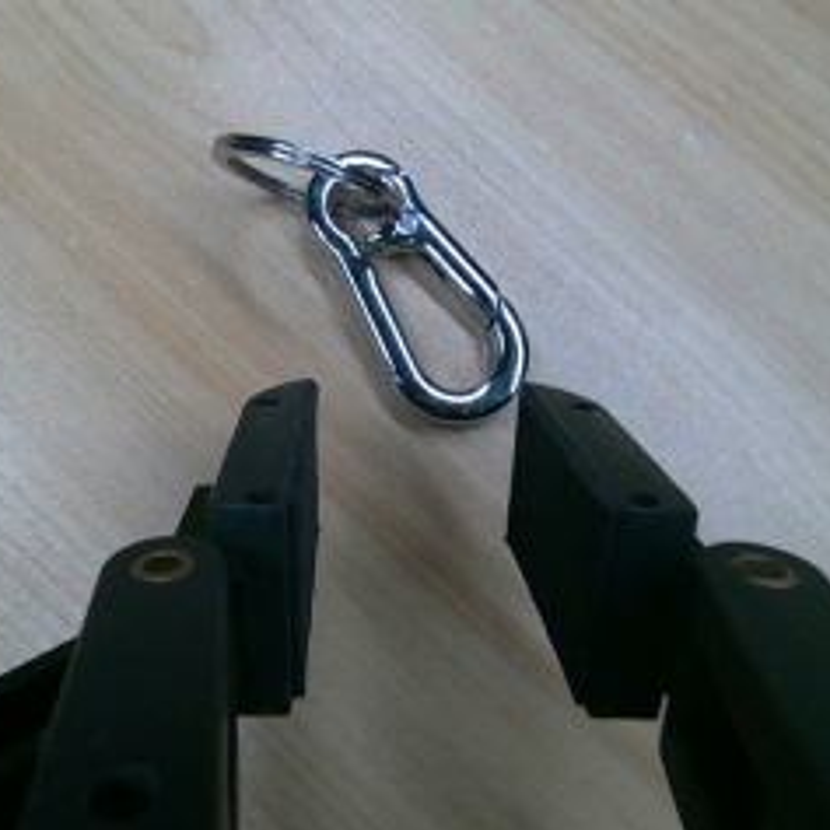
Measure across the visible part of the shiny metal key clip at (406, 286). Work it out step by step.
Real size ≈ 5.5 cm
Endpoints: (296, 144), (500, 407)
Size in the image = √((500 − 296)² + (407 − 144)²) = 333 px
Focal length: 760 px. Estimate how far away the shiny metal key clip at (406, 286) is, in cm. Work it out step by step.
Distance from the camera = focal length × real size / size in the image = 760 × 5.5 / 333 = 12.6 cm
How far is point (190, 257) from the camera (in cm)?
12.6
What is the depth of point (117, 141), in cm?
12.9
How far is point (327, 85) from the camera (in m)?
0.132
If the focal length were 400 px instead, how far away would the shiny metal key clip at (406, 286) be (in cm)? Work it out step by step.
Distance from the camera = focal length × real size / size in the image = 400 × 5.5 / 333 = 6.6 cm
